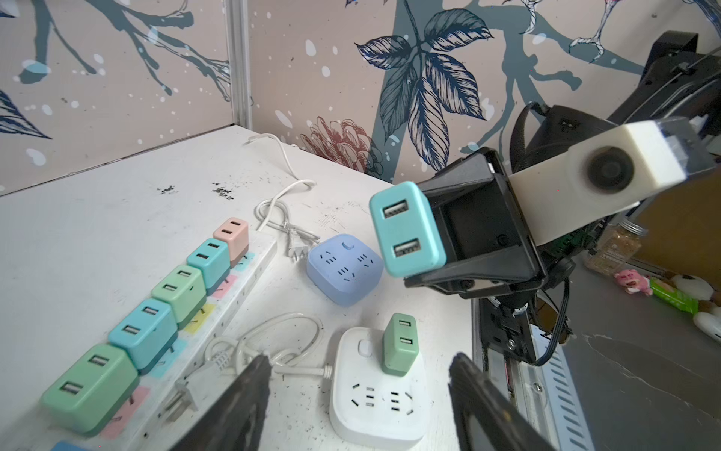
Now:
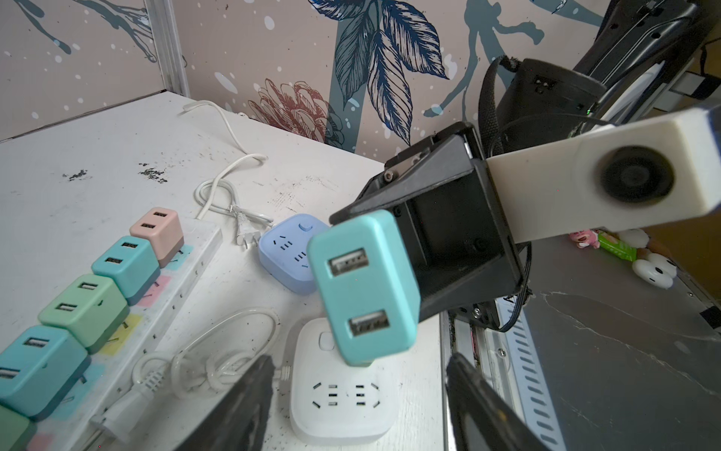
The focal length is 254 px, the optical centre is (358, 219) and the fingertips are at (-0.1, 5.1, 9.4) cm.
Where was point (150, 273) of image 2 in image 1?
[223, 271]
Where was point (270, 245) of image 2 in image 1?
[317, 258]
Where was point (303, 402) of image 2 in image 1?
[343, 399]
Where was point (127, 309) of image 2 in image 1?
[205, 298]
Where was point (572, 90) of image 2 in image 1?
[594, 130]
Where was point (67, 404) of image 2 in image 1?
[160, 366]
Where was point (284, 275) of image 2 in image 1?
[328, 286]
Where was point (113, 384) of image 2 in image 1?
[192, 357]
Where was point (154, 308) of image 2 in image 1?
[224, 300]
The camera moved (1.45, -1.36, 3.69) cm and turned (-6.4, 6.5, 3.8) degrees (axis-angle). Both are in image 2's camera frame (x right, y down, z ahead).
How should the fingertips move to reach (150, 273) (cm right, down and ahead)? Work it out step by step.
Match in image 1: (223, 271)
Lens distortion: small
With the camera's turn undone = (223, 271) rotated by (6.4, -6.5, -3.8) degrees = (190, 255)
Parallax in x = 190 − 150 = 40 px
Pixels from centre = 190 − 358 = -168 px
Depth = (focal length × move right − pixels from centre × move ahead) ÷ parallax = (254 × 1.45 − (-168) × 3.69) ÷ 40 = (368.3 − (-619.92)) ÷ 40 = 988.22 ÷ 40 = 24.7 cm
Right of the camera ≈ -20.4 cm
Down from the camera ≈ 4.9 cm
From the fingertips = (right, down, depth) − fingertips = (-20.4, 4.9, 24.7) − (-0.1, 5.1, 9.4) = (-20.3, -0.2, 15.3) cm
Would the fingertips close on that exact spot? no
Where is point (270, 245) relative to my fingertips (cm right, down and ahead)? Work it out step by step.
Match in image 1: (317, 258)
Lens distortion: small
With the camera's turn undone = (317, 258) rotated by (6.4, -6.5, -3.8) degrees = (289, 234)
Parallax in x = 289 − 270 = 19 px
Pixels from centre = 289 − 358 = -69 px
Depth = (focal length × move right − pixels from centre × move ahead) ÷ parallax = (254 × 1.45 − (-69) × 3.69) ÷ 19 = (368.3 − (-254.61)) ÷ 19 = 622.91 ÷ 19 = 32.8 cm
Right of the camera ≈ -11.5 cm
Down from the camera ≈ 3.1 cm
From the fingertips = (right, down, depth) − fingertips = (-11.5, 3.1, 32.8) − (-0.1, 5.1, 9.4) = (-11.4, -2.0, 23.4) cm
Would the fingertips close on that exact spot? no
